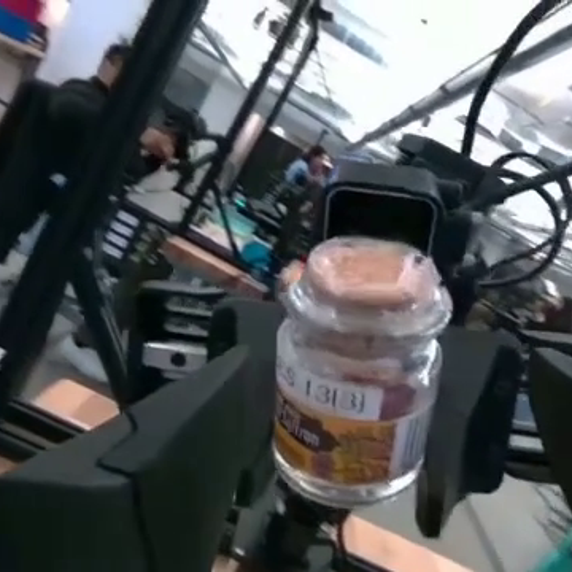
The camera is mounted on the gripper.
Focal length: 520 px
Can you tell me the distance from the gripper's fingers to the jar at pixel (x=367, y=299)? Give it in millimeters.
~17 millimeters.
